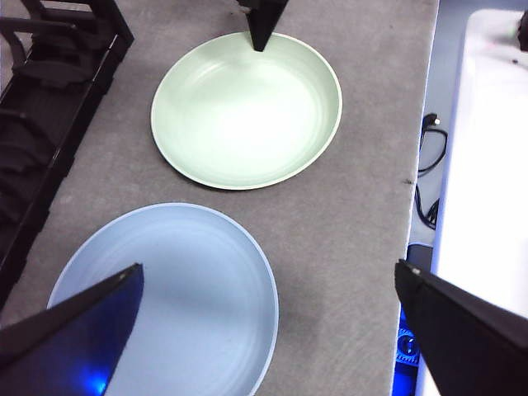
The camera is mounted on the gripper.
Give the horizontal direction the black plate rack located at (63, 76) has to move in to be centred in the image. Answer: right
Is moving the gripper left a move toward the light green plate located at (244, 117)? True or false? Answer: true
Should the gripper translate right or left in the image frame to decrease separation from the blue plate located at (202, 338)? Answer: left
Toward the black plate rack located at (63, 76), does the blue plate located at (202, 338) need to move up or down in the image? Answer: up
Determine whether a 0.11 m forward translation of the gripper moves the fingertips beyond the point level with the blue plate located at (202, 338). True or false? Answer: false
